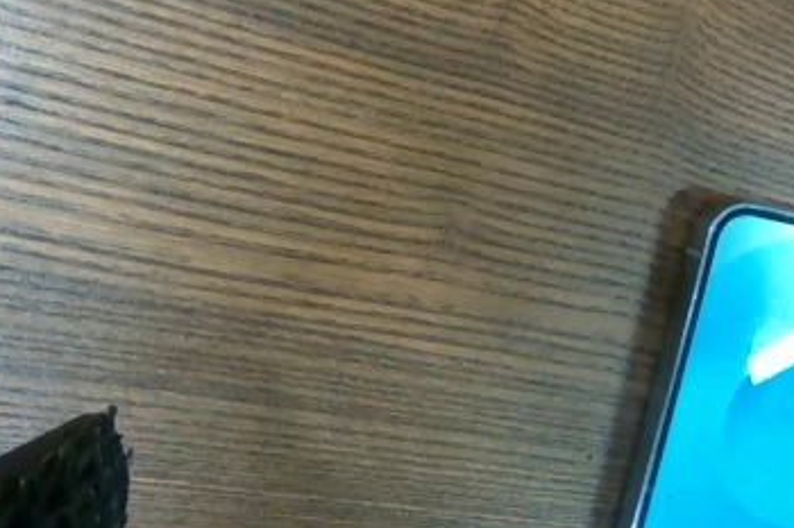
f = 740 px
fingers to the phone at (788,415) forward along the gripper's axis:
5 cm
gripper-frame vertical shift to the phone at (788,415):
down: 4 cm
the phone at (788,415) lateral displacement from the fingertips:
right: 7 cm
